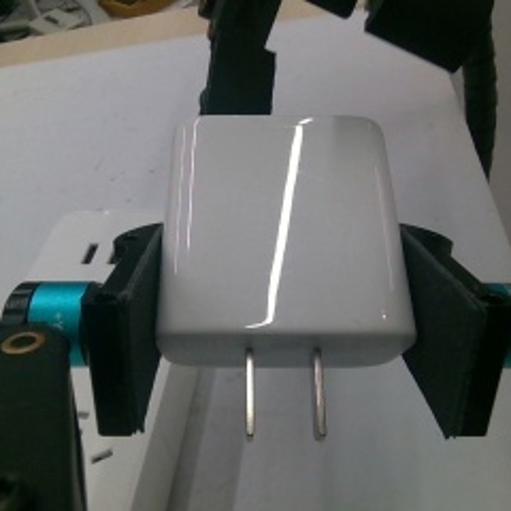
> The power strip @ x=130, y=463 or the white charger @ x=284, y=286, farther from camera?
the power strip
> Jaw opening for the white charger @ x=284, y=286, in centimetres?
4.9 centimetres
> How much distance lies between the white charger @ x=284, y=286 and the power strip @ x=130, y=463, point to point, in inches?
3.9 inches
